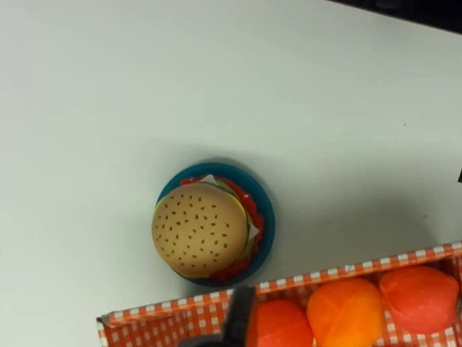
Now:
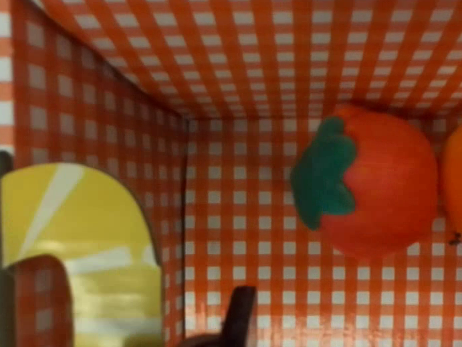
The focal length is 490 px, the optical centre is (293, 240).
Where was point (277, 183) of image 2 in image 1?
hidden
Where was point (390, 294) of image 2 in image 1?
out of view
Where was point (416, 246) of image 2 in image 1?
out of view
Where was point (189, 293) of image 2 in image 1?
out of view
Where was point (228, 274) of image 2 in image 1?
out of view
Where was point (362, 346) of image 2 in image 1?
out of view
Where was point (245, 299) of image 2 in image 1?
on the gripper
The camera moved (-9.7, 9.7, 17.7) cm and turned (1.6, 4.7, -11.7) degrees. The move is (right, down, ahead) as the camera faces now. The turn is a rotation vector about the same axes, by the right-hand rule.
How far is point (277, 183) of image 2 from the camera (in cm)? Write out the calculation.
Match in image 1: hidden, so can't triangulate
Depth ≈ 22.6 cm
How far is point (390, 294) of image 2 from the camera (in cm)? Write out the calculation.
Match in image 1: out of view, so can't triangulate
Depth ≈ 22.6 cm
